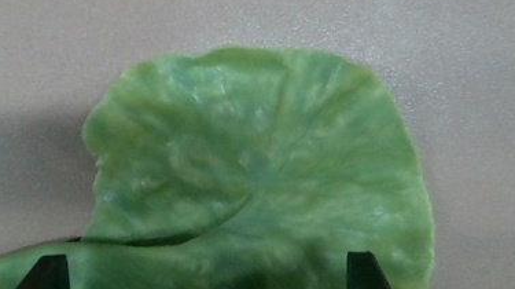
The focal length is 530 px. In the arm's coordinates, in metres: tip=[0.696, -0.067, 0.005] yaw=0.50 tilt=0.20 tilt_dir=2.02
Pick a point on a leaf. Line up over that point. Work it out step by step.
Leaf: pixel (254, 165)
Going straight down, the gripper lands at: (209, 262)
Gap right in the image ≈ 0.015 m
Gap up in the image ≈ 0.029 m
Image right, in the arm's axes = (cos(yaw), sin(yaw)) = (cos(0.50), sin(0.50)) = (0.878, 0.479)
Image up, in the arm's axes = (-sin(yaw), cos(yaw)) = (-0.479, 0.878)
Move = gap right * image right + gap up * image up = 0.015 * (0.878, 0.479) + 0.029 * (-0.479, 0.878) = (-0.001, 0.033) m
Goal = tip + move = (0.696, -0.067) + (-0.001, 0.033) = (0.695, -0.034) m
Distance to move = sqrt((-0.001)^2 + 0.033^2) = 0.033 m
Already lined up (within 0.02 m)? 0.033 >= 0.02, so no
